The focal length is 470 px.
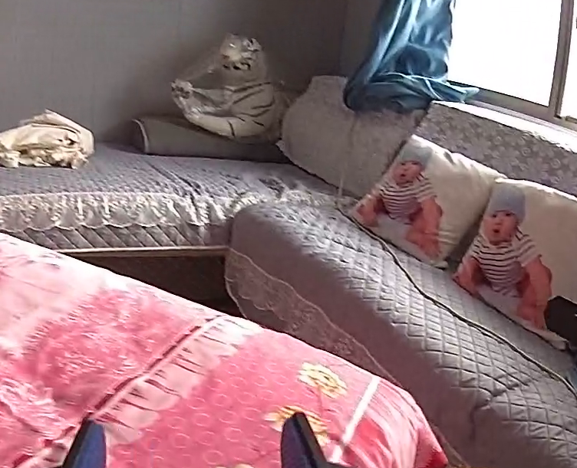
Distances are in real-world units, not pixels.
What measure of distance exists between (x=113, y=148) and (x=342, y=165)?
1.016m

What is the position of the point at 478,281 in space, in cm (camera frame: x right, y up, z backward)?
(51.3, -10.8, -119.3)

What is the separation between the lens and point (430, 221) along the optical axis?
4.488 feet

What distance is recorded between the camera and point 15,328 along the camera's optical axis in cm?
41.9

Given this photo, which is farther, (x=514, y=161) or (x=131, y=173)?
(x=131, y=173)

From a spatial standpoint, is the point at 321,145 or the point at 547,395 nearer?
the point at 547,395

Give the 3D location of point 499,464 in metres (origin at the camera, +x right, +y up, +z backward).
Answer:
(0.371, -0.357, -0.663)

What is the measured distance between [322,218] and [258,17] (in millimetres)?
1434

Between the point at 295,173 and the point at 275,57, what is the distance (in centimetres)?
76.5

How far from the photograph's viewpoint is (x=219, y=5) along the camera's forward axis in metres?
2.233

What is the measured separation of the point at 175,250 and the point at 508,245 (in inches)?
38.67

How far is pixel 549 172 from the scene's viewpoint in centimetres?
130.3

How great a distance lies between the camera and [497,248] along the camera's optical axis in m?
1.191

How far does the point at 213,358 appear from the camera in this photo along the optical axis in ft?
1.415

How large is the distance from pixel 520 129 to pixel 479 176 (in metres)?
0.278

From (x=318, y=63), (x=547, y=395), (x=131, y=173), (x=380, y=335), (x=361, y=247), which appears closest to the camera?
(x=547, y=395)

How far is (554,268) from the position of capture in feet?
3.496

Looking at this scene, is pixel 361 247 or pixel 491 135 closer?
pixel 361 247

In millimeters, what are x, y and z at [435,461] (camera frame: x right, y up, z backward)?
(189, -261, -503)

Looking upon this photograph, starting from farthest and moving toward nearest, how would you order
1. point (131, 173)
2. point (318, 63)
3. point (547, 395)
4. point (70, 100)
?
1. point (318, 63)
2. point (70, 100)
3. point (131, 173)
4. point (547, 395)

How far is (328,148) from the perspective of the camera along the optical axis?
208.7 centimetres

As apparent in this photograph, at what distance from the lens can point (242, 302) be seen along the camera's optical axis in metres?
1.402

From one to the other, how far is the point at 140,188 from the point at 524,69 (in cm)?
168.9
